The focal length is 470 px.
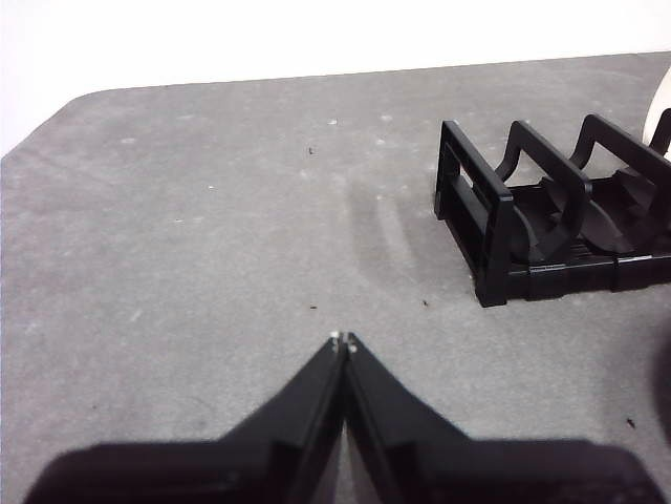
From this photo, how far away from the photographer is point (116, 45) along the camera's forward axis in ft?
2.29

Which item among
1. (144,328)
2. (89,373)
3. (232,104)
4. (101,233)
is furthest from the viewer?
(232,104)

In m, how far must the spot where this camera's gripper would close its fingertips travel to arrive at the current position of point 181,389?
0.16

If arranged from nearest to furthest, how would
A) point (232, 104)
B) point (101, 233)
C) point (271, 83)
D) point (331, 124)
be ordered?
1. point (101, 233)
2. point (331, 124)
3. point (232, 104)
4. point (271, 83)

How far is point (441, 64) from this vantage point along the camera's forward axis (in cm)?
74.6

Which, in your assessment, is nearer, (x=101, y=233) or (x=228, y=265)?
(x=228, y=265)

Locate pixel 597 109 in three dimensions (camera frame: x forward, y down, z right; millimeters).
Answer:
(567, -169, 300)

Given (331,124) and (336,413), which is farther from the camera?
(331,124)

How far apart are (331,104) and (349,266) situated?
0.35 m

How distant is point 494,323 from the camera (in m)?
0.29

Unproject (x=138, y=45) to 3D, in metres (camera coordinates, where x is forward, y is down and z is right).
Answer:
(0.699, -0.302, -0.298)

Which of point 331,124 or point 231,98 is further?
point 231,98

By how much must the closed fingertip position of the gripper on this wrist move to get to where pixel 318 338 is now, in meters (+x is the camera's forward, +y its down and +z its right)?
(0.154, 0.025, -0.015)

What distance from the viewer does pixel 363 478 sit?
9.6 centimetres

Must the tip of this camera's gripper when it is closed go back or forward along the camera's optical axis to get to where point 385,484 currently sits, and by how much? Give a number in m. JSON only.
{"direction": "back", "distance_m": 0.059}

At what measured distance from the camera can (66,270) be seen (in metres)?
0.35

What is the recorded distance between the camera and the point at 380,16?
0.70 meters

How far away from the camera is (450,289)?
31.9cm

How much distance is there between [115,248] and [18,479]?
0.614 feet

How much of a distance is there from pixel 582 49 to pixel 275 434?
2.775ft

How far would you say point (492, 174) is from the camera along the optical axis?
28.0cm

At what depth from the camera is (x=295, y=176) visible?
46.1 centimetres

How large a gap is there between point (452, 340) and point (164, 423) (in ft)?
0.54

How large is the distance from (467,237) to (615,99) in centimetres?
39.5

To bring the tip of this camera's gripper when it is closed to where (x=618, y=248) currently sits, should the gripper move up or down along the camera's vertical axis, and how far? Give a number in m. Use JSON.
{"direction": "up", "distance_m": 0.030}

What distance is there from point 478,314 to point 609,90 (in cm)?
48.0

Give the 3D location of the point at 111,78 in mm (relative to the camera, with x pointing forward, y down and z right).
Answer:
(720, -262, -348)
